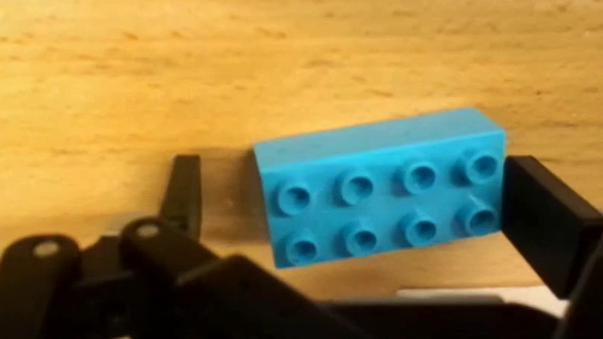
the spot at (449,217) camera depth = 16.2 cm
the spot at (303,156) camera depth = 15.4 cm
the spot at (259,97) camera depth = 16.0 cm
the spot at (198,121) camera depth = 16.1 cm
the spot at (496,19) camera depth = 16.1 cm
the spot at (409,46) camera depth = 16.1 cm
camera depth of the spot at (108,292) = 11.0 cm
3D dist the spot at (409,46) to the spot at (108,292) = 10.6 cm
